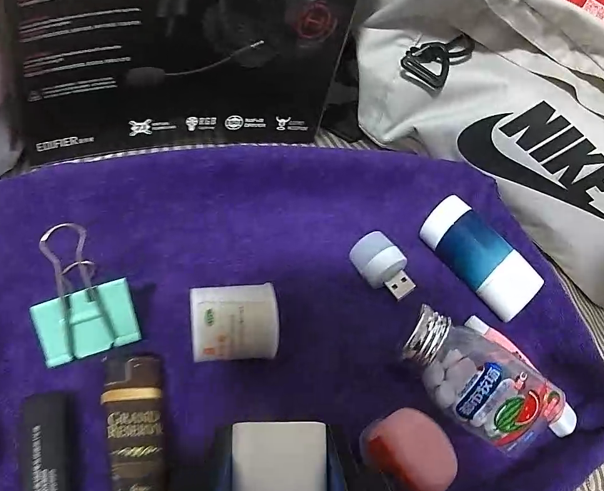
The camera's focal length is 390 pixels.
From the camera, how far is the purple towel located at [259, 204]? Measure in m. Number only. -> 0.208
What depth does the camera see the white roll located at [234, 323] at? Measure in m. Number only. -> 0.133
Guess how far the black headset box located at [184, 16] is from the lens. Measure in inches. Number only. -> 7.4
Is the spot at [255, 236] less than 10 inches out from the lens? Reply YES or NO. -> YES.
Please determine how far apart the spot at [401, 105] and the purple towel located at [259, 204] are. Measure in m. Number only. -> 0.138
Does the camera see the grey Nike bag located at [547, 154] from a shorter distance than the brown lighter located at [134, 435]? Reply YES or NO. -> NO.
